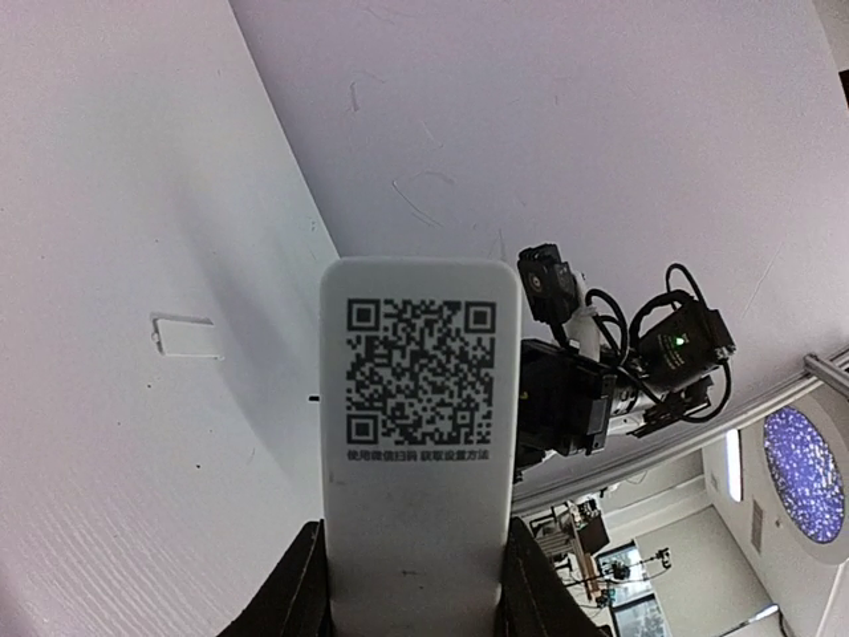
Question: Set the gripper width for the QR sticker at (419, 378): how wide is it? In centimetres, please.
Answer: 2.7 centimetres

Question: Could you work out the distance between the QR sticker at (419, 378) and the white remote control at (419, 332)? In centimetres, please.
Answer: 0.9 centimetres

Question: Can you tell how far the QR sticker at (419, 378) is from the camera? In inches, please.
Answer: 3.2 inches

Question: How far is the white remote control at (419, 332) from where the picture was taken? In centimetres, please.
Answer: 8.3 centimetres

